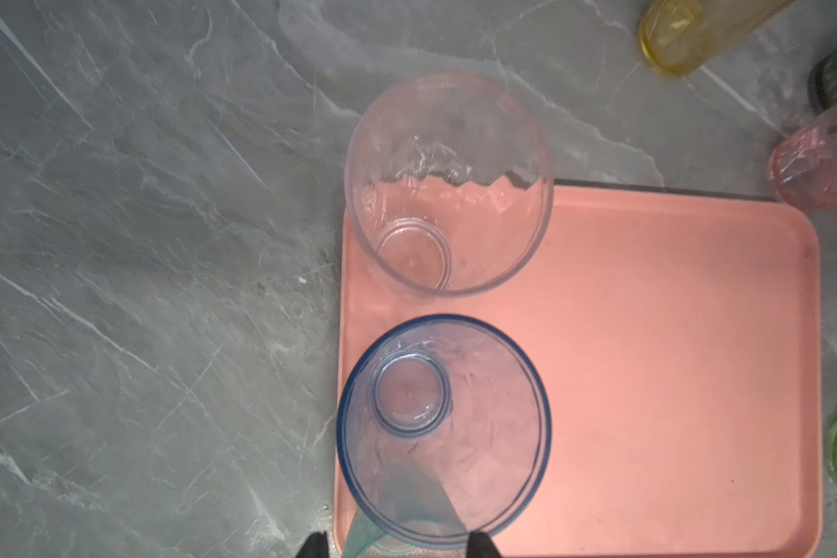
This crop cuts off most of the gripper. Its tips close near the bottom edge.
**How far apart are the fingertips and the tray at (676, 374)? Round it. Reply in plain English.**
30 cm from the fingertips.

